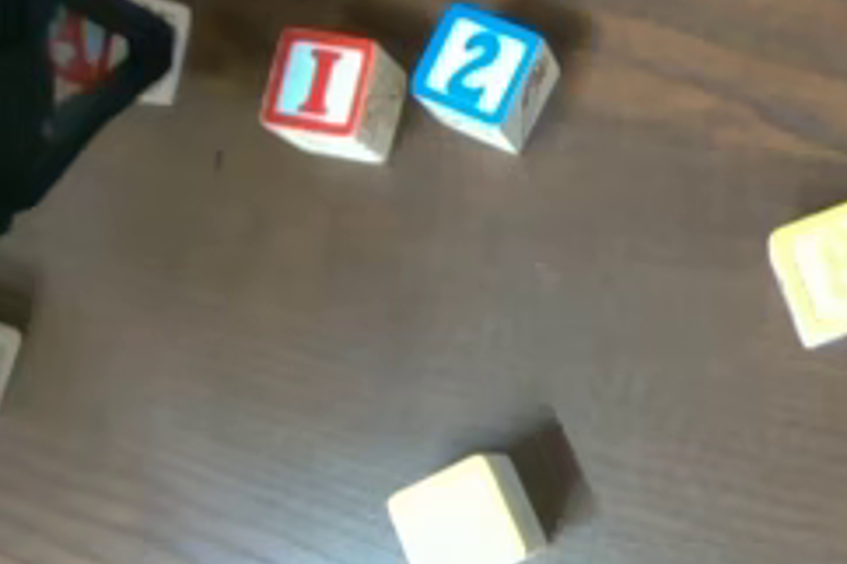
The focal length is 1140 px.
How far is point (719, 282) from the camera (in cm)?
32.9
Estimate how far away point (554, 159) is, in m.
0.344
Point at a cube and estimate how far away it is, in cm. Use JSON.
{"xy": [845, 278], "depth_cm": 29.4}
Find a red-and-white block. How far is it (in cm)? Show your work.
Pixel: (330, 113)
Edges: (269, 78), (402, 111)
Span in the image = sqrt((402 - 269)^2 + (111 - 78)^2) = 137 px
Actual span ≈ 3.9 cm
Depth = focal length * actual span / span in the image = 1140 * 3.9 / 137 = 32.5 cm
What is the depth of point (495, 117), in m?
0.317
